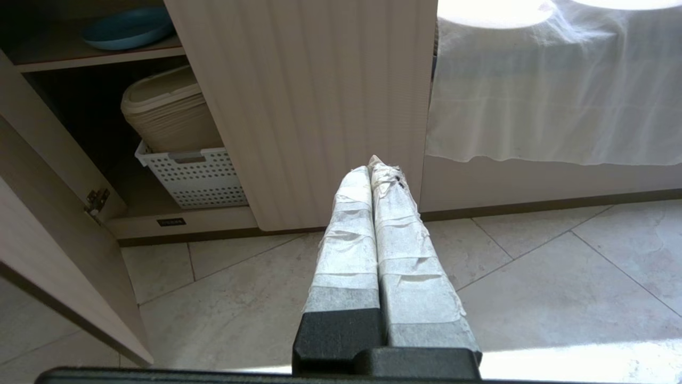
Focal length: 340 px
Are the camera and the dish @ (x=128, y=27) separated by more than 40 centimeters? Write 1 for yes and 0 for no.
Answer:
1
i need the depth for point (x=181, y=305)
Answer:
Roughly 81.2 centimeters.
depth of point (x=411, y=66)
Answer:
Roughly 58.6 centimeters.
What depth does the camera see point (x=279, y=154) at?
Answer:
Roughly 71.1 centimeters.
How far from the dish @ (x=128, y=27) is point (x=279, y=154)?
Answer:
Roughly 46.2 centimeters.
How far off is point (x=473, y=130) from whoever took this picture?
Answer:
Roughly 68.2 centimeters.
